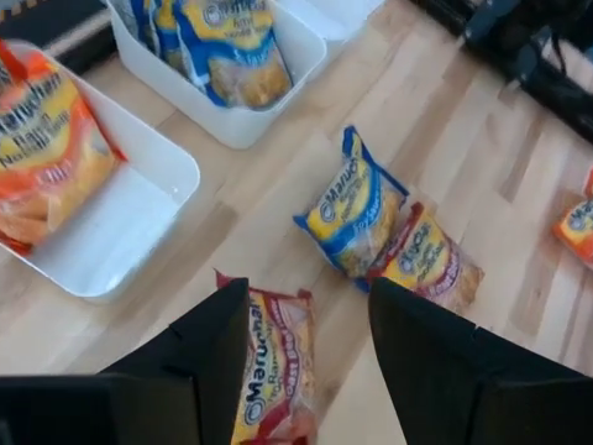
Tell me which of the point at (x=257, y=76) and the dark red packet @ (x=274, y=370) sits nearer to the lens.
the dark red packet @ (x=274, y=370)
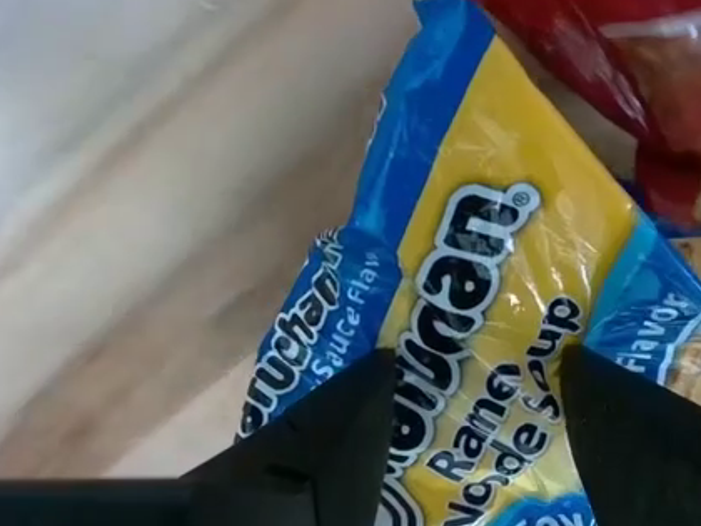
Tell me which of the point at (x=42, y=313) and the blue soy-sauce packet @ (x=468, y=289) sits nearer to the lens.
the blue soy-sauce packet @ (x=468, y=289)
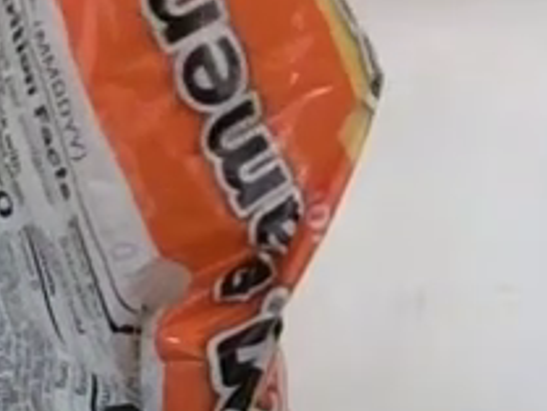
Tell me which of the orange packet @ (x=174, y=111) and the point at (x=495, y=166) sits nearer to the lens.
the orange packet @ (x=174, y=111)
